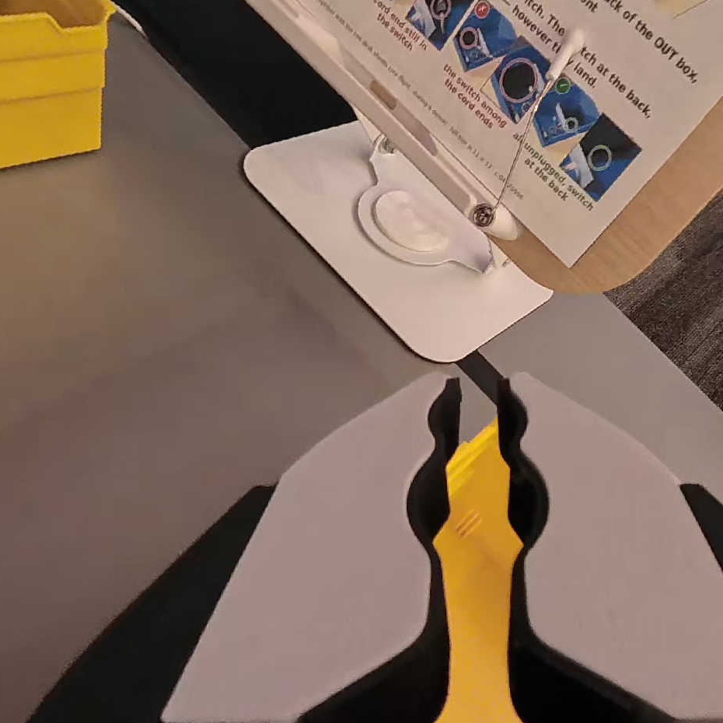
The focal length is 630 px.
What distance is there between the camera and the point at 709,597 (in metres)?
0.067

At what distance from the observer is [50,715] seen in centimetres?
6.9

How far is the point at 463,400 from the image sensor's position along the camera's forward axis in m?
0.430

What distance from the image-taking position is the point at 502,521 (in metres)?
0.343

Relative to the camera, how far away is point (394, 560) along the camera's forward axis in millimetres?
81

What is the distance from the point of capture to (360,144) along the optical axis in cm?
55.5
